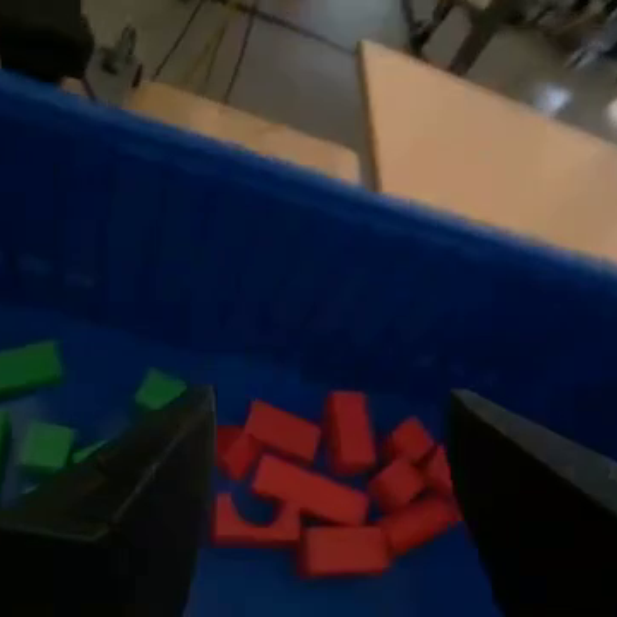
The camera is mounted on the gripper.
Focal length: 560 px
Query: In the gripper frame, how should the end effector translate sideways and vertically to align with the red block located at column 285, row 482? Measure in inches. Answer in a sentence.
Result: It's 0.1 inches to the right and 8.6 inches down.
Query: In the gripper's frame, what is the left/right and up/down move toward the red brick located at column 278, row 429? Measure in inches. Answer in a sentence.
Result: The sideways and vertical offset from the gripper's axis to the red brick located at column 278, row 429 is 0.1 inches to the left and 7.6 inches down.
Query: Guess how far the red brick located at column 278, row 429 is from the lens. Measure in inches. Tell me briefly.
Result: 17.6 inches.
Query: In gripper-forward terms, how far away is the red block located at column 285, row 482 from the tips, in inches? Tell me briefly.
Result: Around 10.1 inches forward.
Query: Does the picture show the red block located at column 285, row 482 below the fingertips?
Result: Yes.
